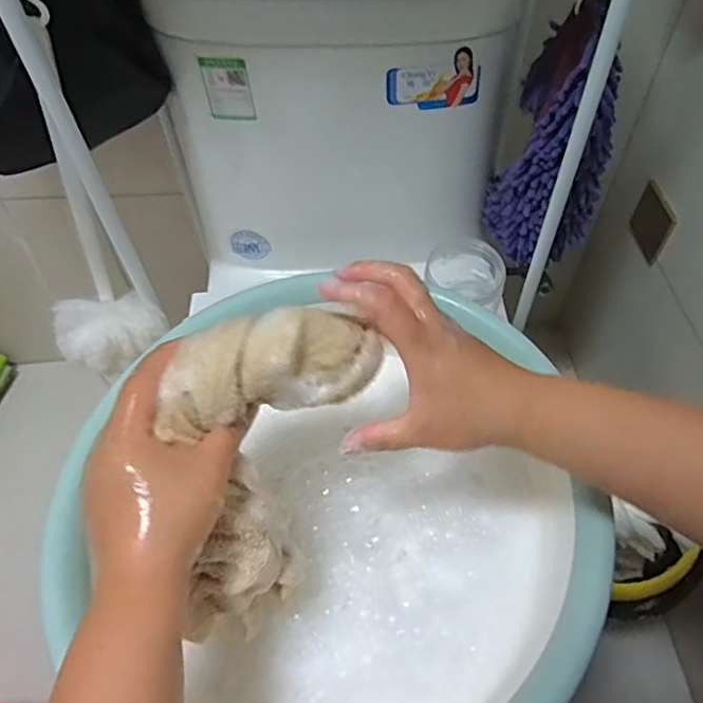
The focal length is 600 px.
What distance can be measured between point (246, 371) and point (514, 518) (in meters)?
0.27

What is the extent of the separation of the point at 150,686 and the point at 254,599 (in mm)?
107

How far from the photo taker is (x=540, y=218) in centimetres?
65.4

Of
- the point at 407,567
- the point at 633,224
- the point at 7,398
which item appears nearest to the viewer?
the point at 407,567

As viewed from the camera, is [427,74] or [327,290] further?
[427,74]

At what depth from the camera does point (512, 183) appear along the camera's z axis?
64.8cm

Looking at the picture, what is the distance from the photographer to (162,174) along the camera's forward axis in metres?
0.89

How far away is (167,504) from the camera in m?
0.34

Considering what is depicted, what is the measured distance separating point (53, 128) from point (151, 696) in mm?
448

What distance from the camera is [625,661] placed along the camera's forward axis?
91.7 cm

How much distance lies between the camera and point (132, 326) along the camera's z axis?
68.1 centimetres

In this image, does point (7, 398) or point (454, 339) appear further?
point (7, 398)

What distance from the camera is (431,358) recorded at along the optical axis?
13.88 inches

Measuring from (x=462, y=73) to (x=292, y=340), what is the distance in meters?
0.39

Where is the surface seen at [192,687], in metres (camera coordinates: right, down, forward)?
(-0.101, 0.219, 0.438)

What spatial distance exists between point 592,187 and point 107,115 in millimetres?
494

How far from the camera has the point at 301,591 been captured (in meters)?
0.47

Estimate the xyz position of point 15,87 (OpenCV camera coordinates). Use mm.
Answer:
(-268, -216, 503)

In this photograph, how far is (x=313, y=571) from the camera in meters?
0.47

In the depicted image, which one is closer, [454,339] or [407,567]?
[454,339]

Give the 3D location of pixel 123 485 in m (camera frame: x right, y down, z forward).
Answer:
(-0.117, 0.068, 0.343)

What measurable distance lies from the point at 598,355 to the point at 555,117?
58.7 cm

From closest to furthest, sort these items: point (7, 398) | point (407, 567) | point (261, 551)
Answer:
point (261, 551), point (407, 567), point (7, 398)
